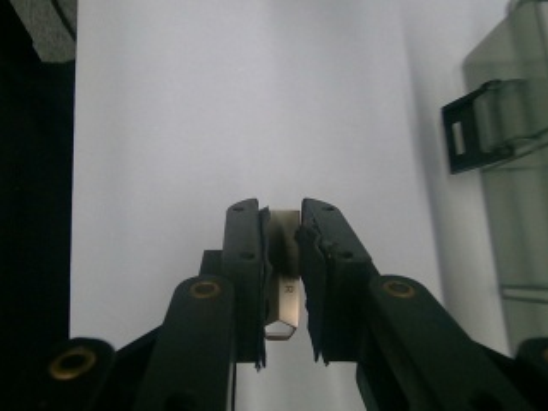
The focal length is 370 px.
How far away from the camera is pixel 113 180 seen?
0.465ft

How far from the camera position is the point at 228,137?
0.148 meters

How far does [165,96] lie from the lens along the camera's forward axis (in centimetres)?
14.9

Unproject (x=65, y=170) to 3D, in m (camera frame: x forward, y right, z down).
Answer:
(0.162, -0.094, -0.016)

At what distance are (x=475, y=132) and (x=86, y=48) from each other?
0.155 m

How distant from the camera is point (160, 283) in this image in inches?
5.39

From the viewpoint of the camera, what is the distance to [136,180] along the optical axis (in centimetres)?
14.2

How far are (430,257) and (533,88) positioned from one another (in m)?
0.066

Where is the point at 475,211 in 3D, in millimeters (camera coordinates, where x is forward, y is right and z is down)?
(152, 79, 2)

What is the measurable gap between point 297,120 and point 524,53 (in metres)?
0.077

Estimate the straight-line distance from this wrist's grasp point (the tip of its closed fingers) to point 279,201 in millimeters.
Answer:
34

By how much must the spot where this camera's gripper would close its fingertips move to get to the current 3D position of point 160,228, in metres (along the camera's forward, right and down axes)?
(0.028, -0.045, 0.002)

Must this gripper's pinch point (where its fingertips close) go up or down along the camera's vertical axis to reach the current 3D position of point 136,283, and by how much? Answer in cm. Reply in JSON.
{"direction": "down", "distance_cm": 2.3}

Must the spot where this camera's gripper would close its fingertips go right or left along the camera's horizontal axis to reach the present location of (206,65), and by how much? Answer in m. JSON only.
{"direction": "left", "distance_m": 0.029}

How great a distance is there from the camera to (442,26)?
0.164 metres

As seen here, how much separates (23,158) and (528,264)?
7.90 inches

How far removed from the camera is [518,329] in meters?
0.137

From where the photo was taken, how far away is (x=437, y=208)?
0.151 metres

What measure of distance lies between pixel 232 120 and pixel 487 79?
0.096 metres

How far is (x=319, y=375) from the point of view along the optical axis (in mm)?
137

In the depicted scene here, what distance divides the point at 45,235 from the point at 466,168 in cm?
16.8

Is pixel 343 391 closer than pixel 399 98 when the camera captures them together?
Yes

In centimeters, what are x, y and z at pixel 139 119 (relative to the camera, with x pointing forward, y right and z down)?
(14.6, -5.4, -3.5)
